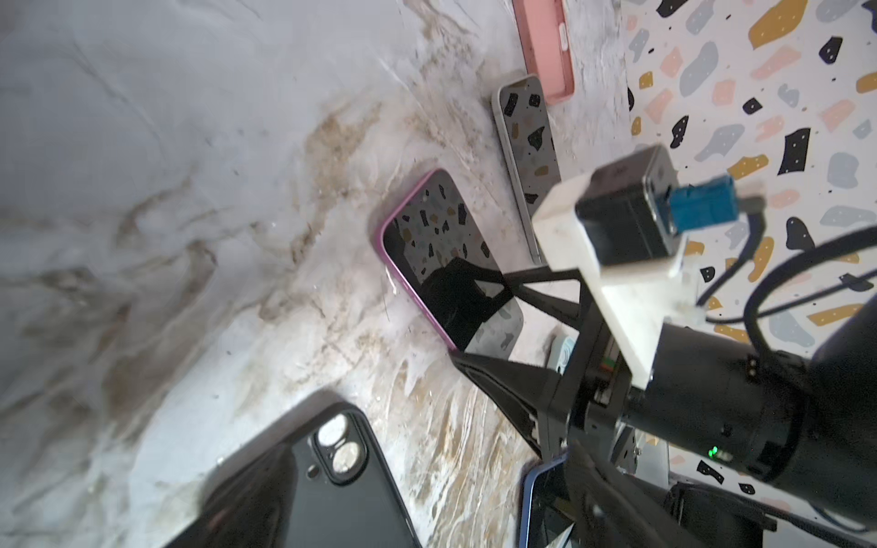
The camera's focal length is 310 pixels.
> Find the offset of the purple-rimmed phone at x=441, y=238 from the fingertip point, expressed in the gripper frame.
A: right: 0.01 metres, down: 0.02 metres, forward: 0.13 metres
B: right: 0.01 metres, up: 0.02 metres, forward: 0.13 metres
B
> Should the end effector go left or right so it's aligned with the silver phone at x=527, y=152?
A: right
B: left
A
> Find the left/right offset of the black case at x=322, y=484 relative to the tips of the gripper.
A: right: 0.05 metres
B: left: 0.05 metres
B
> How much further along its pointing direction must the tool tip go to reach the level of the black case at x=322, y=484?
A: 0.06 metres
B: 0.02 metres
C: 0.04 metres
C
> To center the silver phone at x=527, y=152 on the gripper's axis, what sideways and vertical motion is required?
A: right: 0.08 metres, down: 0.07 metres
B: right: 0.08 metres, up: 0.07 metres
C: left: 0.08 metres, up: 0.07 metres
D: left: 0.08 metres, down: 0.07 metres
B
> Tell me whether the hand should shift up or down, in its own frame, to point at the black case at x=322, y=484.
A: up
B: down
B
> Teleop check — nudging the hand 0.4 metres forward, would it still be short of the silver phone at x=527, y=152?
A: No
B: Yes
A
